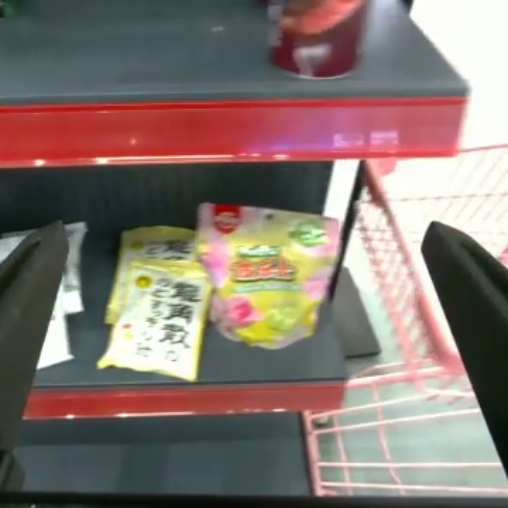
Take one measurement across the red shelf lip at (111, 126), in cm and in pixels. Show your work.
Physical size ~ 3.9 cm
Edges: (111, 105), (112, 164)
Apparent size = sqrt((112 - 111)**2 + (164 - 105)**2) = 59 px
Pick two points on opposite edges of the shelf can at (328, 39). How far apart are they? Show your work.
Physical size ~ 5.8 cm
Edges: (271, 39), (360, 39)
Apparent size = 360 - 271 = 89 px
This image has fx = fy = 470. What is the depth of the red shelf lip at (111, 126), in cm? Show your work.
Depth = focal length * physical size / apparent size = 470 * 3.9 / 59 = 31.1 cm
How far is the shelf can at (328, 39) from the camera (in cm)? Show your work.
Depth = focal length * physical size / apparent size = 470 * 5.8 / 89 = 30.6 cm
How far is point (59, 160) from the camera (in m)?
0.322
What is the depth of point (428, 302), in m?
0.451
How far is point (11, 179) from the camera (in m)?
0.728
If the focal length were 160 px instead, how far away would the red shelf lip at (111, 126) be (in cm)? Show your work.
Depth = focal length * physical size / apparent size = 160 * 3.9 / 59 = 10.6 cm
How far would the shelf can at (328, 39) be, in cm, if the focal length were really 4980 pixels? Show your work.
Depth = focal length * physical size / apparent size = 4980 * 5.8 / 89 = 324.5 cm
